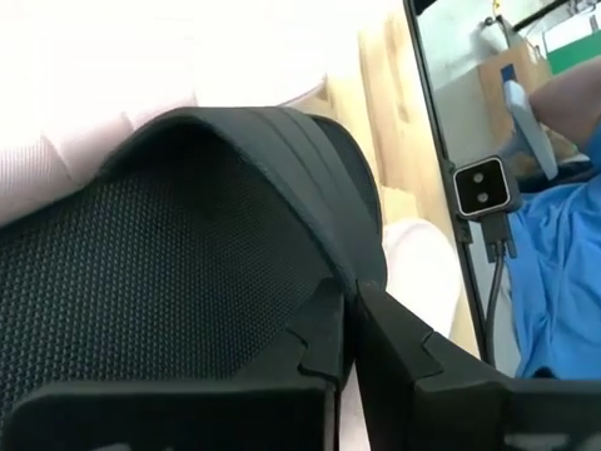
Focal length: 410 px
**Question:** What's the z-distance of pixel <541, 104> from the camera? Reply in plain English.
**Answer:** The distance from the camera to pixel <541, 104> comes out to 82.8 cm.

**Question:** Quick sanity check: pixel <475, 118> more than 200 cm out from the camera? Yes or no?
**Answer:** Yes.

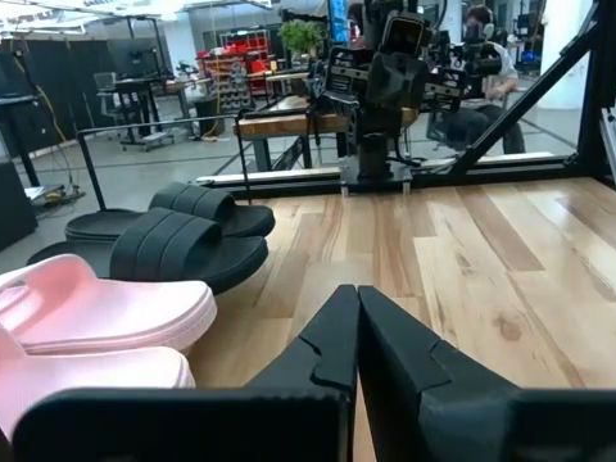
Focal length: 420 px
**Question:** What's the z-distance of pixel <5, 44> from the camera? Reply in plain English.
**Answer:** The distance from the camera to pixel <5, 44> comes out to 368.6 cm.

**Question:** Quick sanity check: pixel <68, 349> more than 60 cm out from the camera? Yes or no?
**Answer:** No.

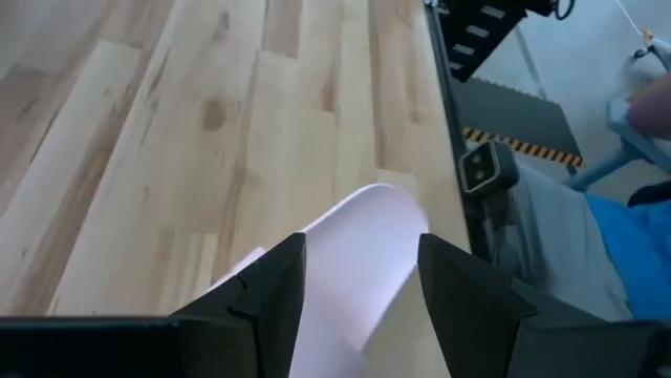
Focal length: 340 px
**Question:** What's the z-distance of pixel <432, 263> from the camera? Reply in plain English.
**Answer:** The distance from the camera to pixel <432, 263> comes out to 9.3 cm.

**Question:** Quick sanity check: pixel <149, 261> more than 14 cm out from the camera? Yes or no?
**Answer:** Yes.

